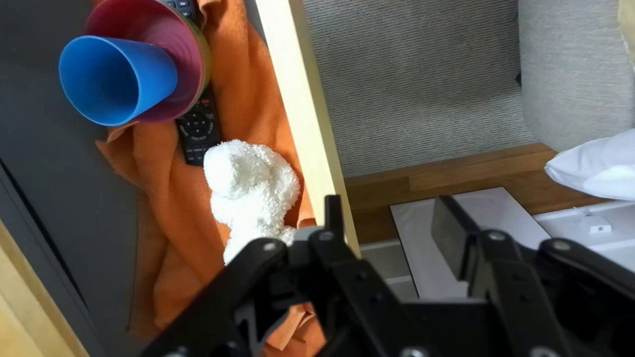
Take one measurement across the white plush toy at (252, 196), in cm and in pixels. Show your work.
True size: about 10.7 cm
Endpoints: (211, 207), (299, 185)
Size in the image = sqrt((299 - 211)^2 + (207 - 185)^2) = 91 px
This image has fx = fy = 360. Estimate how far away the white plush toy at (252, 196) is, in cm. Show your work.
Distance from the camera = focal length * true size / size in the image = 360 * 10.7 / 91 = 42.3 cm
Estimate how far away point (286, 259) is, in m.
0.117
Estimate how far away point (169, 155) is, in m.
0.439
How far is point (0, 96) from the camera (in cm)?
46.1
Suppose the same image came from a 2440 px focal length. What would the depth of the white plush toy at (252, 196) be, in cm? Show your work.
Distance from the camera = focal length * true size / size in the image = 2440 * 10.7 / 91 = 286.9 cm
